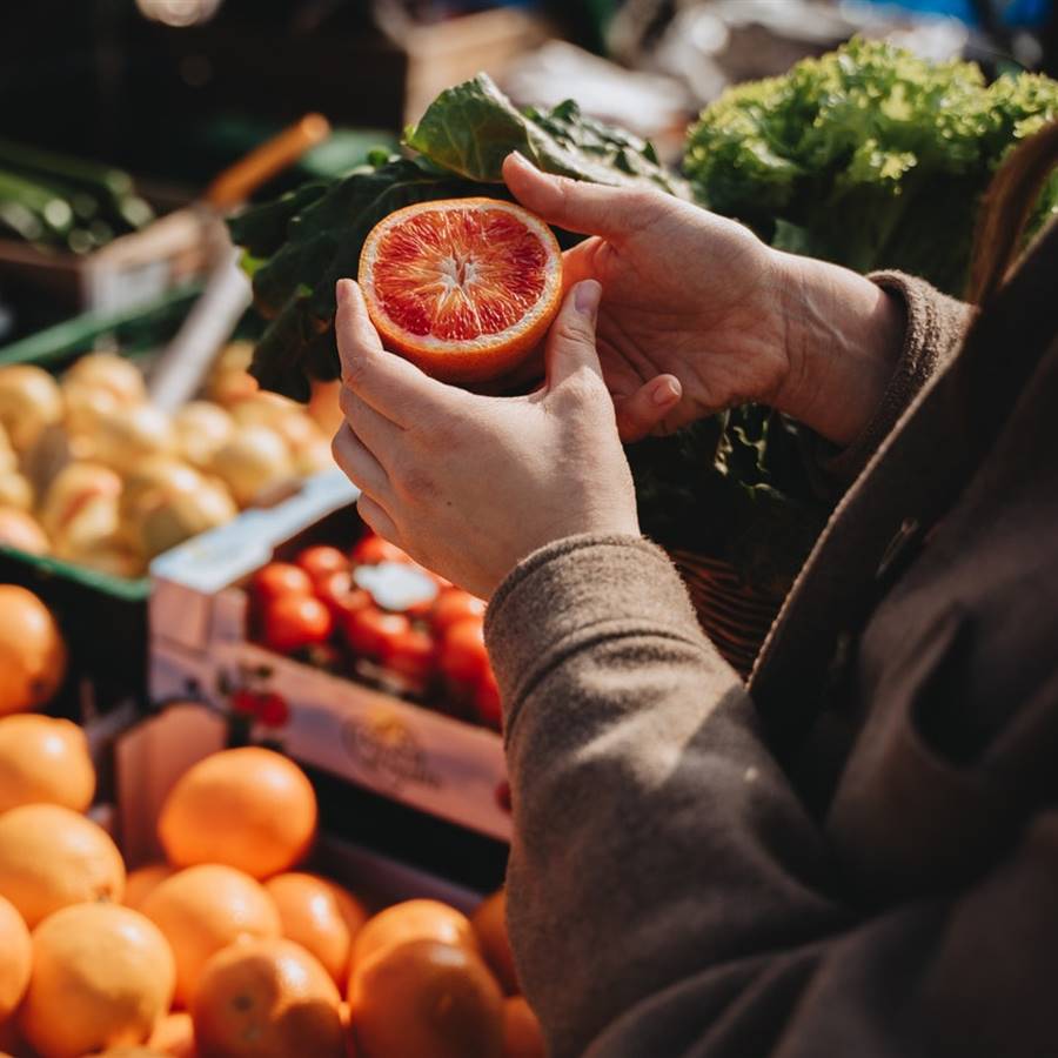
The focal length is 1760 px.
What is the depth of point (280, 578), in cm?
92.5
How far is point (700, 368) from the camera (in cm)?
71.2
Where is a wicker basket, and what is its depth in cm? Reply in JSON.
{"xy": [728, 607], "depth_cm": 73.6}
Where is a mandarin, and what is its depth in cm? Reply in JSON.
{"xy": [240, 812], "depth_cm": 81.9}
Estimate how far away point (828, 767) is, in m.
0.55
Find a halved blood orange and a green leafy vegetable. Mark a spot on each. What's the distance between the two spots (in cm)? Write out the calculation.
Halved blood orange: pixel (462, 286), depth ≈ 67.4 cm
Green leafy vegetable: pixel (392, 183), depth ≈ 73.3 cm
Difference across the image ≈ 6.0 cm
Depth difference = 73.3 - 67.4 = 5.9 cm
Distance = √(difference across the image² + depth difference²) = √(6.0² + 5.9²) = 8.4 cm
